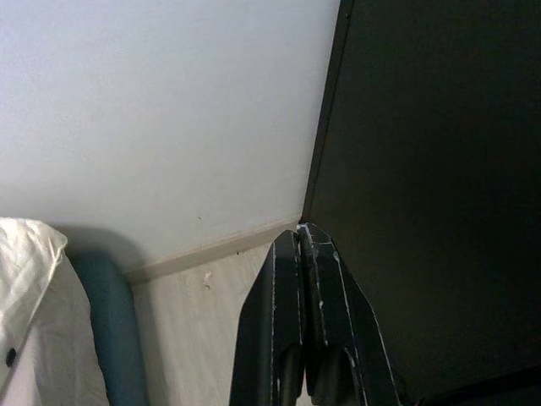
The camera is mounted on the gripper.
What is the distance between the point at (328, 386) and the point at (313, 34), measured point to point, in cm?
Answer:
55 centimetres.
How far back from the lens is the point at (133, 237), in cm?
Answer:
76 centimetres.
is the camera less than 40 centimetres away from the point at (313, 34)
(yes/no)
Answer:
No.
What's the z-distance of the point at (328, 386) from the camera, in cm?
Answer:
7 centimetres.
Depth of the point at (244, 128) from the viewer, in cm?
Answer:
63 centimetres.
